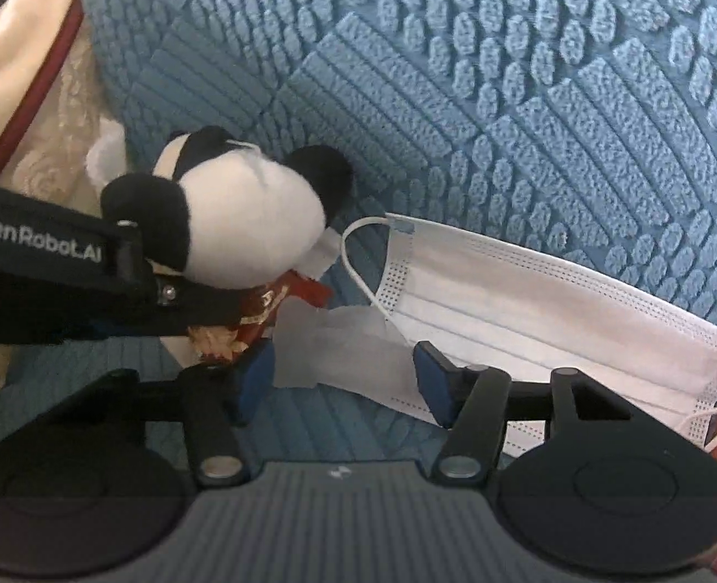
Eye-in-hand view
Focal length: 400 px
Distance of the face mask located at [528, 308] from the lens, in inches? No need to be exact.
The depth is 6 in.
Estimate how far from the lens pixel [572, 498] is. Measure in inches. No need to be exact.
That's 2 in.
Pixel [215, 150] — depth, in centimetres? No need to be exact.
Roughly 15 cm.
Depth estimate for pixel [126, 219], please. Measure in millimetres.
I'd estimate 115 mm.
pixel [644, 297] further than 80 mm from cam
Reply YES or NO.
YES
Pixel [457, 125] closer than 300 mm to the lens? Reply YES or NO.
YES
